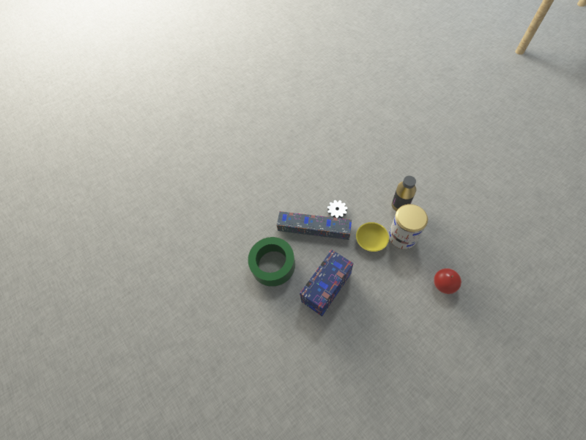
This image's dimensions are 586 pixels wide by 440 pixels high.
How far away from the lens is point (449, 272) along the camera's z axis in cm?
80.7

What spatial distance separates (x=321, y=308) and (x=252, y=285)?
203 mm

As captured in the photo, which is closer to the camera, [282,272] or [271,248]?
[282,272]

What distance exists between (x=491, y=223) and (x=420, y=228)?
25.3cm

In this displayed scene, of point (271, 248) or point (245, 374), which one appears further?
point (271, 248)

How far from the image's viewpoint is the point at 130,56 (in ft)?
4.441

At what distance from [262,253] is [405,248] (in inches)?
14.44

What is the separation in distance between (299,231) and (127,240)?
48.4 cm

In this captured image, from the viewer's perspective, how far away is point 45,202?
1.052m

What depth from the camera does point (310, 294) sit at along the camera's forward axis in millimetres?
782

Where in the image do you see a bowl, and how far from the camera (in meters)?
(372,236), 0.917 meters

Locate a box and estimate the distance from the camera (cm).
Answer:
(314, 225), 90.9 cm

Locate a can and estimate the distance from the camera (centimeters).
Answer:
(407,226), 80.7 centimeters

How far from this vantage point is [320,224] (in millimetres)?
910

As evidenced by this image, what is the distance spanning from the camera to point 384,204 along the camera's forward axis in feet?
3.161

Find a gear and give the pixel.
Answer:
(337, 213)

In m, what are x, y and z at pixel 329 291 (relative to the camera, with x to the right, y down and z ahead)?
(0.082, 0.161, 0.783)

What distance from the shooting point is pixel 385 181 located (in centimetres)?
99.9

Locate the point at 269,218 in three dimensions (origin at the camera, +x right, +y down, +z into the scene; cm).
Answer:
(-6.4, -0.5, 97.0)

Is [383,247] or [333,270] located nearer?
[333,270]

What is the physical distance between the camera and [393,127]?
1089 millimetres
